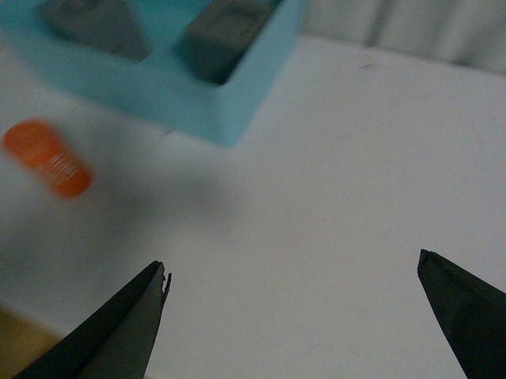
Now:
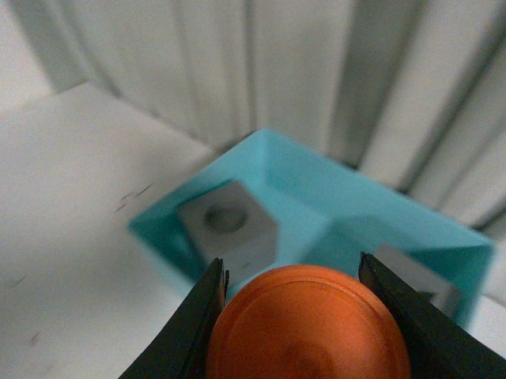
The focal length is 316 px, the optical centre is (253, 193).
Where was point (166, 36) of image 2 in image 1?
out of view
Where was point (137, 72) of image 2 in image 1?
out of view
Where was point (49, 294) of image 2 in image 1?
out of view
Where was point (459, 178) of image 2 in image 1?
out of view
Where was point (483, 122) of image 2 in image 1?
out of view
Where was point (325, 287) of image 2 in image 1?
moved
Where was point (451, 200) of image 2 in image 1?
out of view
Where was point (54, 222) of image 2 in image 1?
out of view
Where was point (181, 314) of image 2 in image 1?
on the gripper
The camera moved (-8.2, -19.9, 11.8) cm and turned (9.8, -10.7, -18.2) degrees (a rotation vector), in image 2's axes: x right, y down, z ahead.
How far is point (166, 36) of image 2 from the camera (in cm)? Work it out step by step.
In image 1: out of view, so can't triangulate
Estimated depth ≈ 45.1 cm
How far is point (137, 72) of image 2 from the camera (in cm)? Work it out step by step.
In image 1: out of view, so can't triangulate
Estimated depth ≈ 56.5 cm
